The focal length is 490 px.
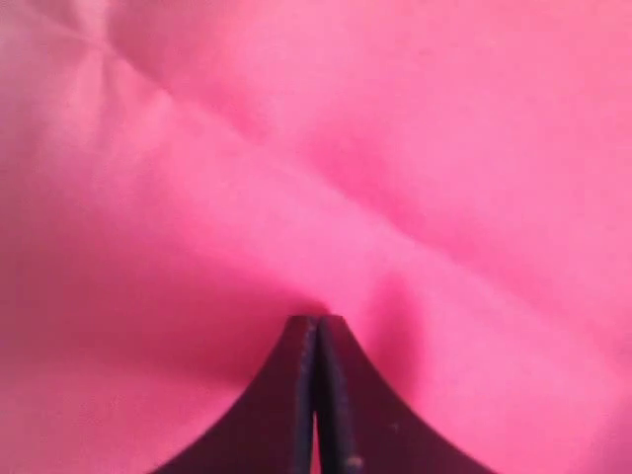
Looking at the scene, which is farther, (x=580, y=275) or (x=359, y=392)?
(x=580, y=275)

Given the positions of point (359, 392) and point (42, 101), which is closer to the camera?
point (359, 392)

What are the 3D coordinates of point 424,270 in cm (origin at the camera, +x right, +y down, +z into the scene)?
(2.7, 1.3, 11.8)

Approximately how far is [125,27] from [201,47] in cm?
1.7

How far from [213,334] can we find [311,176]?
44 millimetres

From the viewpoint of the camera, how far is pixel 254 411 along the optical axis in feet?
0.25

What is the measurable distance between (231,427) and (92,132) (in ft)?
0.24

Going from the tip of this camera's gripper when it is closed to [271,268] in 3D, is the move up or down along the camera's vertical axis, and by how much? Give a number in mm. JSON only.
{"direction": "up", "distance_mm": 22}

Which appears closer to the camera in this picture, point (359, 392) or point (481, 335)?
point (359, 392)

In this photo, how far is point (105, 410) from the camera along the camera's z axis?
115 mm

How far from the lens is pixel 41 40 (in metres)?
0.11

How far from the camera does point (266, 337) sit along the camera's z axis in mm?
117

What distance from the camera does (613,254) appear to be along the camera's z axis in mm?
121

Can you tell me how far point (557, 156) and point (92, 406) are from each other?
12.5 cm

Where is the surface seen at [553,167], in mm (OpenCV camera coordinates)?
(58, -12, 118)

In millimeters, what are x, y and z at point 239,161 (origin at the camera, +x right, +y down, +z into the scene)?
(-17, -13, 113)

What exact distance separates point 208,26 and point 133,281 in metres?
0.06

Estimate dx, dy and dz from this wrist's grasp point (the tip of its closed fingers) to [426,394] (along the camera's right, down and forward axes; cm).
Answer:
(2.6, 1.0, 0.0)

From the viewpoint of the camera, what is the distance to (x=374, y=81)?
114 mm

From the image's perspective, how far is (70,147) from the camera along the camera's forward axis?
0.363ft

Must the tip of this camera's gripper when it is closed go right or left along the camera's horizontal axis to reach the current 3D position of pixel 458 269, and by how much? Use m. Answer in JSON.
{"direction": "right", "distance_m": 0.033}

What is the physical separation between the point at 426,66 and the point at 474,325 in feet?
0.21

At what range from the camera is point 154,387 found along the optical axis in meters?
0.12

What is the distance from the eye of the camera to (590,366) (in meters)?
0.12

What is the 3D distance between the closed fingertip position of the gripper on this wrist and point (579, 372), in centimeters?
6.4
